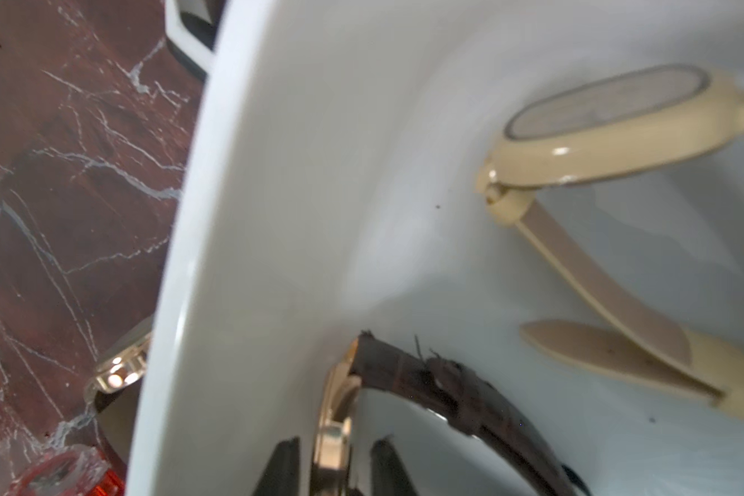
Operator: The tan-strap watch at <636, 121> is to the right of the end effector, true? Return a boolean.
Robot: true
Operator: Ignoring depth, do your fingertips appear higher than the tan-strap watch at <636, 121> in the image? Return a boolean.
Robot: false
